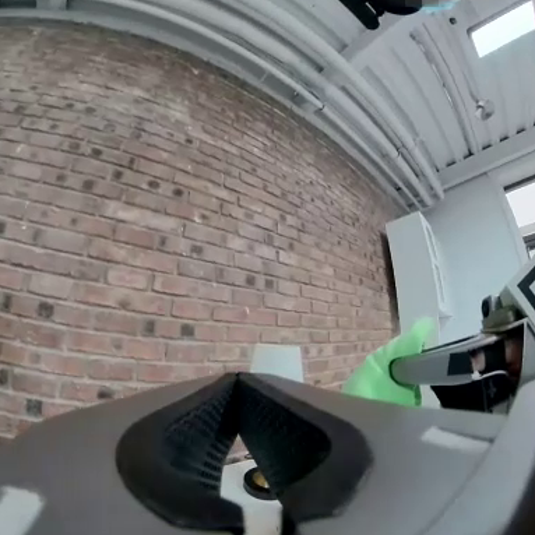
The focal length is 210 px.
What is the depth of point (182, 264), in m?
0.602
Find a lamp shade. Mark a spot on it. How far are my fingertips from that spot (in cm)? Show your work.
Where the fingertips would meet: pixel (254, 369), depth ≈ 11.0 cm
Lamp shade: pixel (277, 362), depth ≈ 45.8 cm
Forward = object depth - fingertip depth = 45.8 - 11.0 = 34.8 cm
Right of the fingertips ≈ 7.8 cm
Down from the fingertips ≈ 15.4 cm
Distance = sqrt(forward^2 + right^2 + down^2) = sqrt(34.8^2 + 7.8^2 + 15.4^2) = 38.8 cm
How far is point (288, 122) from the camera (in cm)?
114.2
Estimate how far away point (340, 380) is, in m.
0.849
